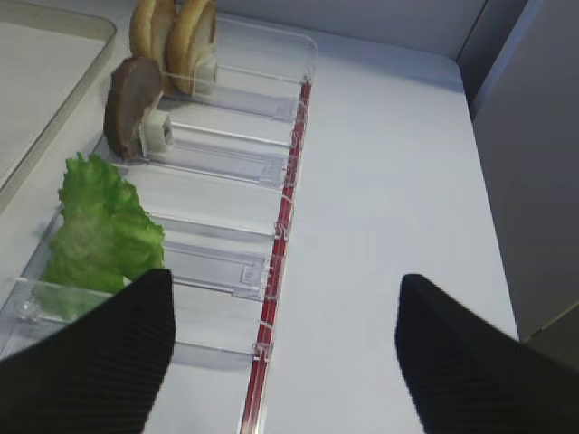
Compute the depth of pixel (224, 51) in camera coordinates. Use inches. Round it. It's about 22 in away.
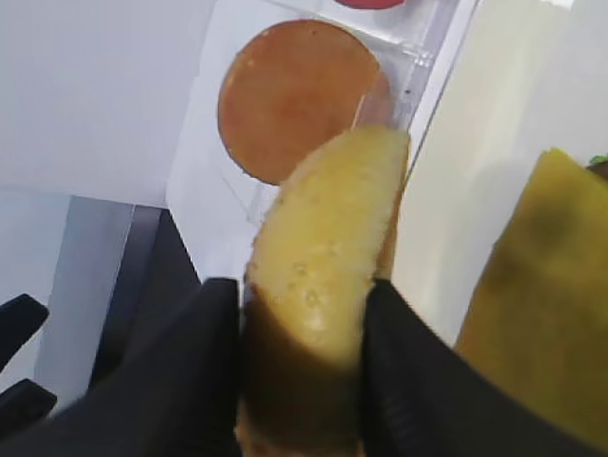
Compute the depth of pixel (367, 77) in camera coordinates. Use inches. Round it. It's about 13 in away.
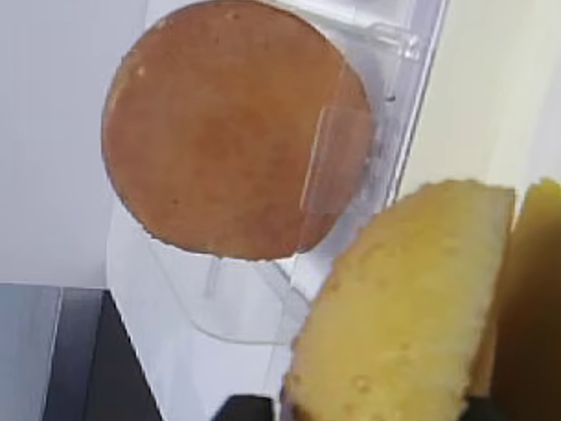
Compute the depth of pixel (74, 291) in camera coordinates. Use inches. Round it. It's about 32 in away.
